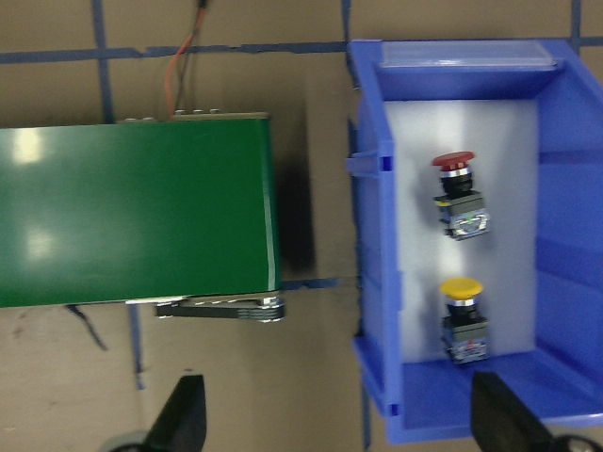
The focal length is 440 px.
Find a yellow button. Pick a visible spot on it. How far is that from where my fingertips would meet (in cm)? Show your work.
Where the fingertips would meet: at (335, 383), depth ≈ 16.0 cm
Yellow button: at (457, 287), depth ≈ 42.0 cm
Ahead = object depth - fingertip depth = 42.0 - 16.0 = 26.0 cm
Right of the fingertips ≈ 13.6 cm
Down from the fingertips ≈ 0.1 cm
Total distance = √(ahead² + right² + down²) = √(26.0² + 13.6² + 0.1²) = 29.3 cm
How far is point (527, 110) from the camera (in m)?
0.423
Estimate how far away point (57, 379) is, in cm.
45.6
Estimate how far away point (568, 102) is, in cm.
38.4
